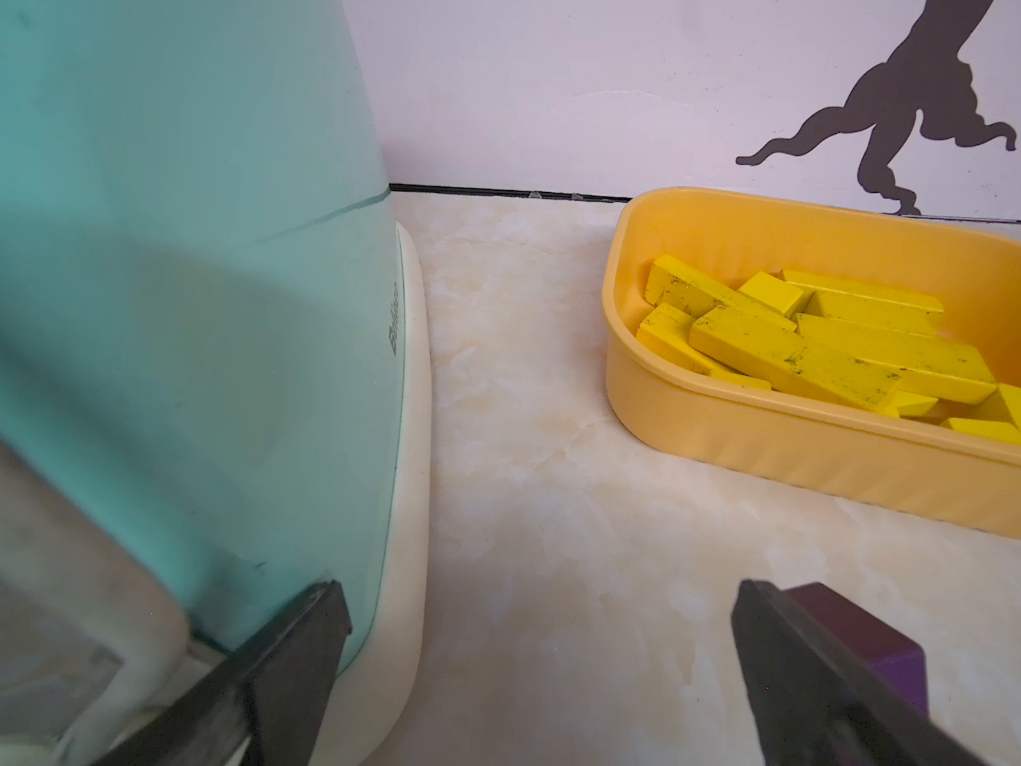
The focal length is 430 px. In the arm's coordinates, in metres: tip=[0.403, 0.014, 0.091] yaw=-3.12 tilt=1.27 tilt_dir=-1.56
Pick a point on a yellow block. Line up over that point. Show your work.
Yellow block: at (940, 368)
Going straight down, the gripper lands at: (529, 693)
Gap right in the image ≈ 0.212 m
Gap up in the image ≈ 0.123 m
Image right, in the arm's axes = (cos(yaw), sin(yaw)) = (cos(-3.12), sin(-3.12)) = (-1.000, -0.022)
Image up, in the arm's axes = (-sin(yaw), cos(yaw)) = (0.022, -1.000)
Move = gap right · image right + gap up · image up = 0.212 · (-1.000, -0.022) + 0.123 · (0.022, -1.000) = (-0.209, -0.128) m
Target = tip + move = (0.403, 0.014) + (-0.209, -0.128) = (0.194, -0.114) m
Distance to move = √((-0.209)² + (-0.128)²) = 0.245 m
Lined up to begin with (within 0.02 m)? 0.245 ≥ 0.02, so no
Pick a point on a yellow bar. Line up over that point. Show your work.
Yellow bar: at (804, 368)
Going straight down, the gripper lands at: (529, 693)
Gap right in the image ≈ 0.141 m
Gap up in the image ≈ 0.123 m
Image right, in the arm's axes = (cos(yaw), sin(yaw)) = (cos(-3.12), sin(-3.12)) = (-1.000, -0.022)
Image up, in the arm's axes = (-sin(yaw), cos(yaw)) = (0.022, -1.000)
Move = gap right · image right + gap up · image up = 0.141 · (-1.000, -0.022) + 0.123 · (0.022, -1.000) = (-0.138, -0.126) m
Target = tip + move = (0.403, 0.014) + (-0.138, -0.126) = (0.265, -0.112) m
Distance to move = √((-0.138)² + (-0.126)²) = 0.187 m
Lined up to begin with (within 0.02 m)? 0.187 ≥ 0.02, so no
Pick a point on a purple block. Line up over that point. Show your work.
Purple block: at (889, 652)
Going straight down, the gripper lands at: (529, 693)
Gap right in the image ≈ 0.117 m
Gap up in the image ≈ 0.005 m
Image right, in the arm's axes = (cos(yaw), sin(yaw)) = (cos(-3.12), sin(-3.12)) = (-1.000, -0.022)
Image up, in the arm's axes = (-sin(yaw), cos(yaw)) = (0.022, -1.000)
Move = gap right · image right + gap up · image up = 0.117 · (-1.000, -0.022) + 0.005 · (0.022, -1.000) = (-0.117, -0.008) m
Target = tip + move = (0.403, 0.014) + (-0.117, -0.008) = (0.286, 0.006) m
Distance to move = √((-0.117)² + (-0.008)²) = 0.117 m
Lined up to begin with (within 0.02 m)? 0.117 ≥ 0.02, so no
